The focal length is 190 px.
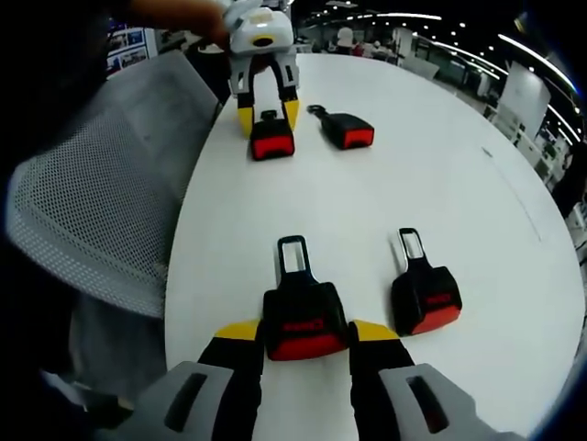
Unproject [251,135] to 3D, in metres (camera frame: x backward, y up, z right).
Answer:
(-0.214, 0.113, -0.058)

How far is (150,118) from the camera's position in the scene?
0.679ft

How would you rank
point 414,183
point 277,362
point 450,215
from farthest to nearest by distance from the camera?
point 414,183, point 450,215, point 277,362

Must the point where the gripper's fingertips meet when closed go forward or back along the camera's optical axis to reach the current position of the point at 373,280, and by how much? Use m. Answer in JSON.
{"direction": "forward", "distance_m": 0.023}

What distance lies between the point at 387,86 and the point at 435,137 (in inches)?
14.19

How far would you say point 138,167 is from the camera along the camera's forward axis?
6.83 inches

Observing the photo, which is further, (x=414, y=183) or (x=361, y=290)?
(x=414, y=183)

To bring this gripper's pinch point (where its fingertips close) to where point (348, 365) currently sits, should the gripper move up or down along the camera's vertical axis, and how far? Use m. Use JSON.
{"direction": "down", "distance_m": 0.037}

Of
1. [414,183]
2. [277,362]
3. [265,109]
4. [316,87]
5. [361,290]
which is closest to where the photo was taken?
[277,362]

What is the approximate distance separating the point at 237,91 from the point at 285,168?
138mm

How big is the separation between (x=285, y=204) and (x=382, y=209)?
0.099 meters

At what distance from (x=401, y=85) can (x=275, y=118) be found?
24.59 inches

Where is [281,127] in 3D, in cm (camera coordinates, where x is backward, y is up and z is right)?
(-22.2, 12.8, -2.2)

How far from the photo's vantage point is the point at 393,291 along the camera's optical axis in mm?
134

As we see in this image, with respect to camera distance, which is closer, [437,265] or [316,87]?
[437,265]

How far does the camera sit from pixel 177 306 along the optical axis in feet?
0.441

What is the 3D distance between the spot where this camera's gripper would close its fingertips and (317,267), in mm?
44

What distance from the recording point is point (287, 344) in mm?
98

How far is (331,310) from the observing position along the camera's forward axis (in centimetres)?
11.0

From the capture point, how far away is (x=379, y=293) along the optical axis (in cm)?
14.2

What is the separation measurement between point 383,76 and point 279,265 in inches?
36.32

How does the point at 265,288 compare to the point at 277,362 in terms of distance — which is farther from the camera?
the point at 265,288

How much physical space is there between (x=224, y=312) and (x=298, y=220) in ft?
0.346

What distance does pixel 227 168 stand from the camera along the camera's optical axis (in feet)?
0.745

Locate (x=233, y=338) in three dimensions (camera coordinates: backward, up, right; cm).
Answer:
(-8.0, -5.4, -3.2)

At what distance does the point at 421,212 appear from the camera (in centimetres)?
18.7

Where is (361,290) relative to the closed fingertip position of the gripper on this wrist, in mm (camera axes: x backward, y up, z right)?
(-19, 12, 46)
